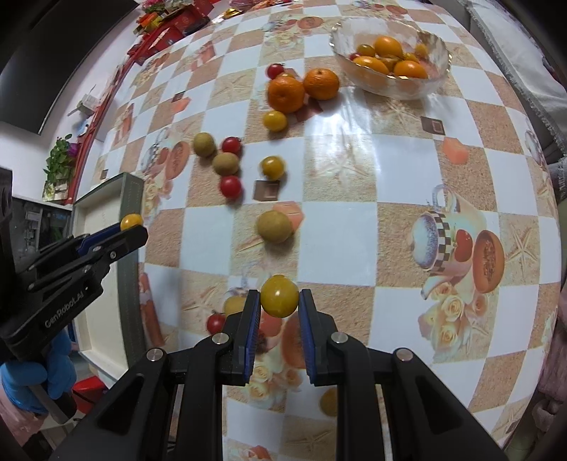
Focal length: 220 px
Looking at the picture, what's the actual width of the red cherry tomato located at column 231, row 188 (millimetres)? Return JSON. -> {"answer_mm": 20}
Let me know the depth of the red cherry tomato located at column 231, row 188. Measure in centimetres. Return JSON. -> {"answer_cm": 18.7}
